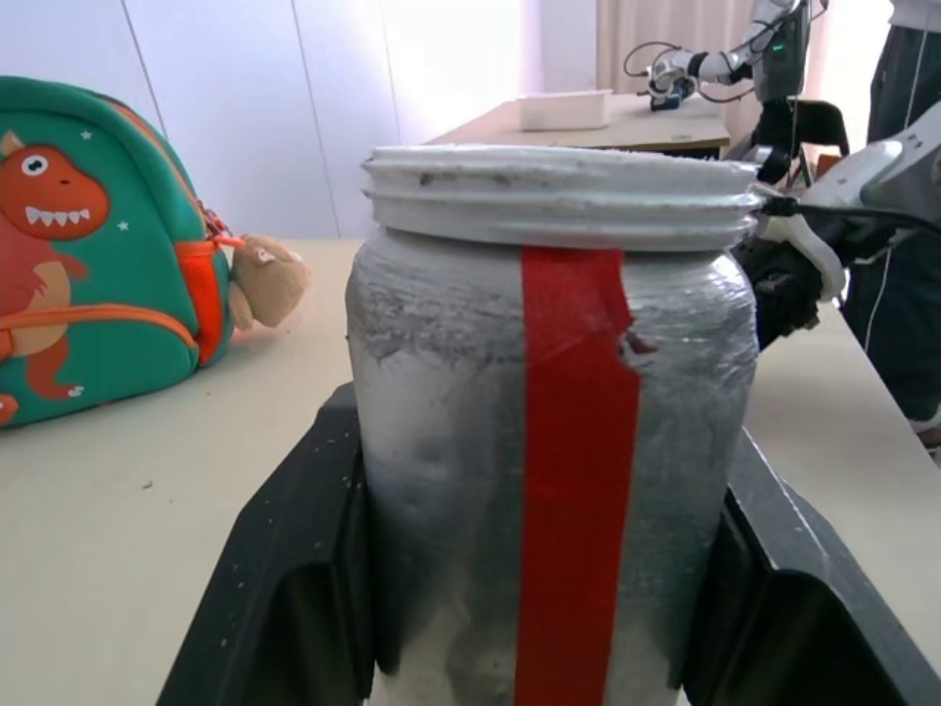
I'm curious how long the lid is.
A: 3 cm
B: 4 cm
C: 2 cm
B: 4 cm
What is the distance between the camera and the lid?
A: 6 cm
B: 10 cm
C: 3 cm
A: 6 cm
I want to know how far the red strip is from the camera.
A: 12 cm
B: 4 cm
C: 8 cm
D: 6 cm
D: 6 cm
